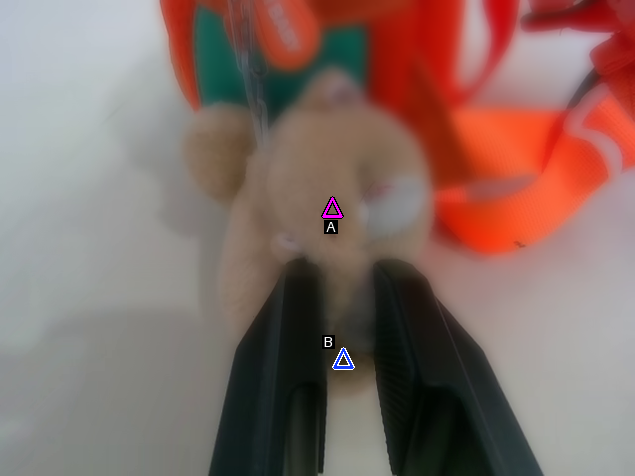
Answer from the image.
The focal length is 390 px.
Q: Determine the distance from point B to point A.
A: approx. 3.5 centimetres
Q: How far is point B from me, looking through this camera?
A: approx. 9.1 centimetres
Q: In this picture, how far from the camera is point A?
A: approx. 8.7 centimetres
